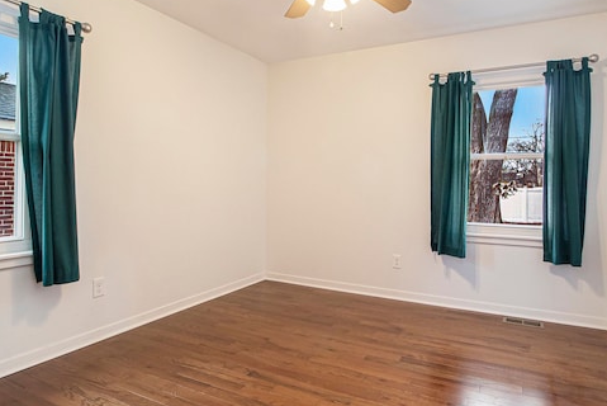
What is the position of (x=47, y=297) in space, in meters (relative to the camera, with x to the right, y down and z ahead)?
(-1.65, 0.61, 2.56)

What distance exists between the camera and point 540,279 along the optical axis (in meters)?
3.19

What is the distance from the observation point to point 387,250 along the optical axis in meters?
3.88

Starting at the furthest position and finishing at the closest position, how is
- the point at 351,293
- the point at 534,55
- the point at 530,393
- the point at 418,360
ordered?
the point at 351,293 → the point at 534,55 → the point at 418,360 → the point at 530,393

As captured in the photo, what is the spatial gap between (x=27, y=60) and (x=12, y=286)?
135 cm

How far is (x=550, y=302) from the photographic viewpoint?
317cm

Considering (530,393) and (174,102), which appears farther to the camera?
(174,102)

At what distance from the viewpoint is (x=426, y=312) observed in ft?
11.2

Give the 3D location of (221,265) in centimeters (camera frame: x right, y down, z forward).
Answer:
(-84, 64, 397)

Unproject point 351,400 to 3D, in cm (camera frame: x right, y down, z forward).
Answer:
(26, 106, 206)

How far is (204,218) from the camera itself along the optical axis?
148 inches

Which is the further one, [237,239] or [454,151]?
[237,239]

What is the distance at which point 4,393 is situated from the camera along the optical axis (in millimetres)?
2172

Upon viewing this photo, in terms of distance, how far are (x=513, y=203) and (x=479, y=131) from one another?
2.42 ft

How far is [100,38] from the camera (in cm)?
277

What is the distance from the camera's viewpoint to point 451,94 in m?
3.35

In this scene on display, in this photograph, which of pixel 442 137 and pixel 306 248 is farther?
pixel 306 248

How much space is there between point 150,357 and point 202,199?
155cm

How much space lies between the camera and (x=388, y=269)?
12.7ft

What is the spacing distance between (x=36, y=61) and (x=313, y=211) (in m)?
2.79

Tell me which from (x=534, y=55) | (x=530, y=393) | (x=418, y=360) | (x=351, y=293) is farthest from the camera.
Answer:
(x=351, y=293)

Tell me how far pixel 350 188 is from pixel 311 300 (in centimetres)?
123

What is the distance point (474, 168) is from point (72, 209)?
3298 mm
